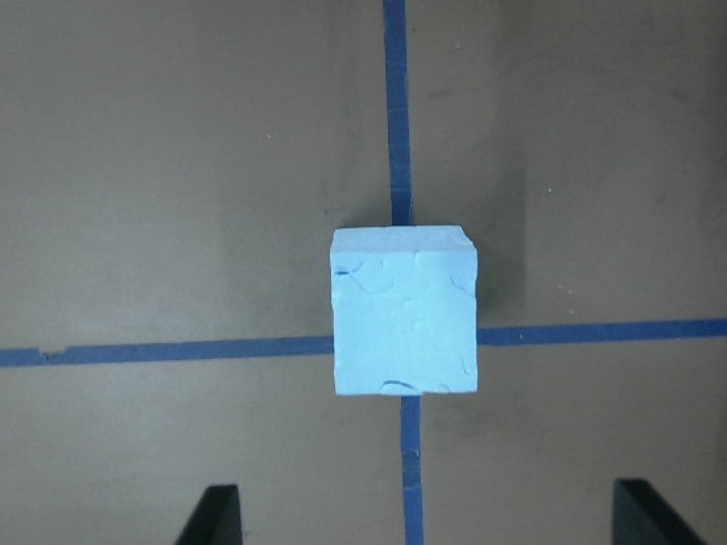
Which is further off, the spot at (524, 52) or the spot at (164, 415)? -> spot at (164, 415)
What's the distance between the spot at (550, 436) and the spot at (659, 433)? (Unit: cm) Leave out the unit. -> 5.7
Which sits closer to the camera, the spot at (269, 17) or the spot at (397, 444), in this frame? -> spot at (269, 17)
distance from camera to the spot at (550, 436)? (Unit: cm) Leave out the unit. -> 32.1
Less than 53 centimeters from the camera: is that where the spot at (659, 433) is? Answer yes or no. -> Yes
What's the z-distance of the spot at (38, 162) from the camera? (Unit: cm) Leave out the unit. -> 29.3
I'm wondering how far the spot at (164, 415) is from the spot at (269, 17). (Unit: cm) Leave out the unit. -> 20.4
